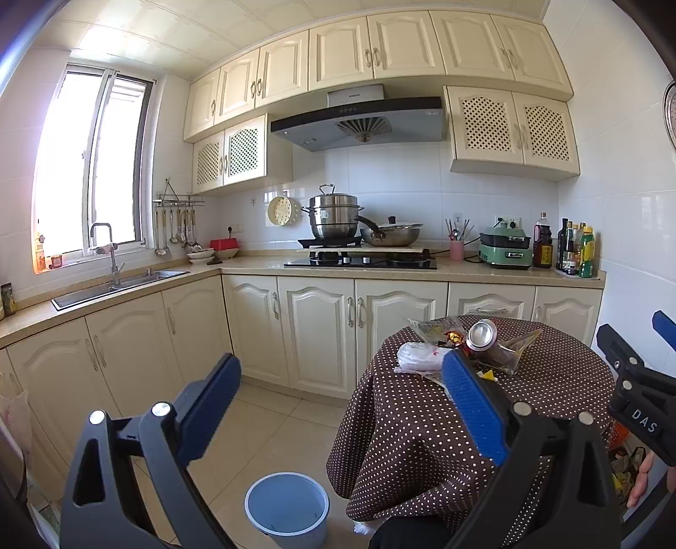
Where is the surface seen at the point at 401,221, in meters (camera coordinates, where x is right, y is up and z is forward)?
(0.374, 0.367, 1.537)

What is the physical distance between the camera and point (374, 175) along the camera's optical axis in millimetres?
1538

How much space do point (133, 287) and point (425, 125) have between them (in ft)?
5.384

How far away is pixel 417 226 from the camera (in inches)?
49.20

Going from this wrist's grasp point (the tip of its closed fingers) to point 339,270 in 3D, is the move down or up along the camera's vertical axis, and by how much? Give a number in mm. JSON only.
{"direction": "up", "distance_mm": 82}

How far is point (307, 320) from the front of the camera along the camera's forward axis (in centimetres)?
126.3

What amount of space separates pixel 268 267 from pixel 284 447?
2.997 ft

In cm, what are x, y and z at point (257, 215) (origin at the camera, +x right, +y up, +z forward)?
(-64.5, 51.4, 190.2)

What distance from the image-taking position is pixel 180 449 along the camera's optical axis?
0.202ft

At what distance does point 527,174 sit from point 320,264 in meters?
1.297

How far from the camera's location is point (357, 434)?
516 mm

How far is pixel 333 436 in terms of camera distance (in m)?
1.115

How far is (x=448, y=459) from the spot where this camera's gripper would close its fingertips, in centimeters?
29.0

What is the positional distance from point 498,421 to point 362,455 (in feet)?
1.968

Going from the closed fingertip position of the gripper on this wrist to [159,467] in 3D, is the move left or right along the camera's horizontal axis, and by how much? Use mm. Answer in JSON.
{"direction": "left", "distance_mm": 51}

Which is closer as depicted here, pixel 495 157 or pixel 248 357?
pixel 495 157

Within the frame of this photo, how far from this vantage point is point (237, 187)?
1728mm

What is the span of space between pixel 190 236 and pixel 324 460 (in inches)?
69.71

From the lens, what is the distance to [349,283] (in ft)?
3.757

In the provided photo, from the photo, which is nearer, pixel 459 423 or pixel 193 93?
pixel 459 423

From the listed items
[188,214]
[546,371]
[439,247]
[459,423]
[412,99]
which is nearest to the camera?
[459,423]

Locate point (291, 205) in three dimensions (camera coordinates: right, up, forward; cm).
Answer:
(-34.1, 53.3, 174.0)

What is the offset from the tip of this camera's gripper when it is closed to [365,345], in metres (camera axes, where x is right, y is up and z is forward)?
(0.117, -0.263, 1.055)

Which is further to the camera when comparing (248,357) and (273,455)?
(248,357)

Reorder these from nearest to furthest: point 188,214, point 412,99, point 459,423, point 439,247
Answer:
point 459,423, point 412,99, point 439,247, point 188,214

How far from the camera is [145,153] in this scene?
1305 mm

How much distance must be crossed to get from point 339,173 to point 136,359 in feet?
5.212
